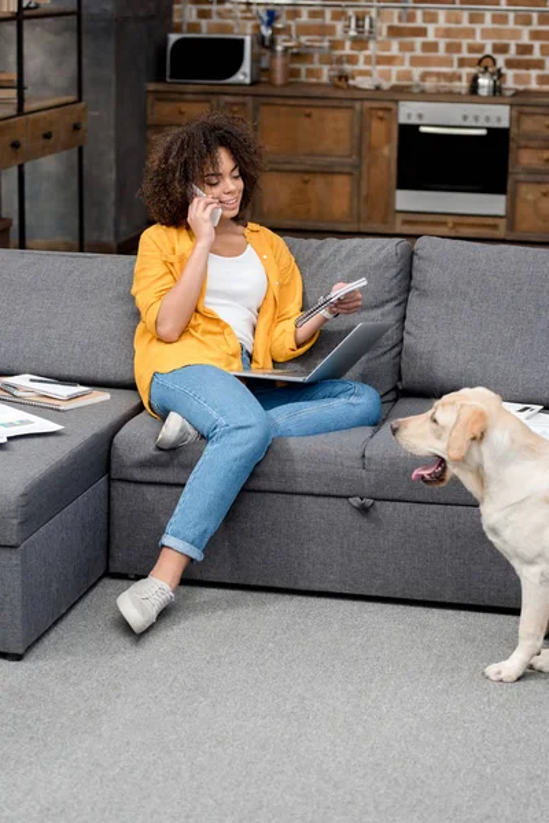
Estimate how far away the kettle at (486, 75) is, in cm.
682.8
